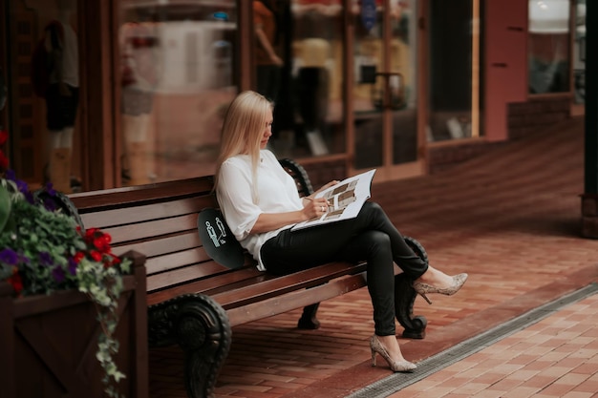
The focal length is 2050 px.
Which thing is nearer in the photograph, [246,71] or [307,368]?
[307,368]

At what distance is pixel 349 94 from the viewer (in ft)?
73.9

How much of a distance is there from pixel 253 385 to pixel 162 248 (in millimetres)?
729

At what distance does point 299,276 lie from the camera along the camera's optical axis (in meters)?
9.39

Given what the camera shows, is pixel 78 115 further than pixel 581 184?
No

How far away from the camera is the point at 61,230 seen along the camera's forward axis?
7.09m

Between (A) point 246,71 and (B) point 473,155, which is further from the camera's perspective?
(B) point 473,155

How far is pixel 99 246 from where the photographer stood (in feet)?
23.4

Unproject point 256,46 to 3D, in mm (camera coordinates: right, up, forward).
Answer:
(-412, 1480, 19822)

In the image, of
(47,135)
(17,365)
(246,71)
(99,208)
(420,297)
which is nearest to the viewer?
(17,365)

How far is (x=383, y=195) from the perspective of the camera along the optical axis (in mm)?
21816

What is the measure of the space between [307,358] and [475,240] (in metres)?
7.00

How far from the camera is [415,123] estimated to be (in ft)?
81.5

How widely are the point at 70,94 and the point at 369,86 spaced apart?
7140mm

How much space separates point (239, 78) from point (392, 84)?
4.67 meters

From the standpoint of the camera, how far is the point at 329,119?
72.5ft

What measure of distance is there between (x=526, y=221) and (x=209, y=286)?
389 inches

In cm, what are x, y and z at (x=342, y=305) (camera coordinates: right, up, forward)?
(26, -64, 1219)

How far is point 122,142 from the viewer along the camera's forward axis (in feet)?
56.6

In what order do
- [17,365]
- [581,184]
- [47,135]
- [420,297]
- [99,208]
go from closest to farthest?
1. [17,365]
2. [99,208]
3. [420,297]
4. [47,135]
5. [581,184]

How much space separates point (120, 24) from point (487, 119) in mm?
10962

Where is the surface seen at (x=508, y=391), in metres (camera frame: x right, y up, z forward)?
(0.88, -0.81, 8.56)

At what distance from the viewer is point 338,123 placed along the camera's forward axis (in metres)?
22.4
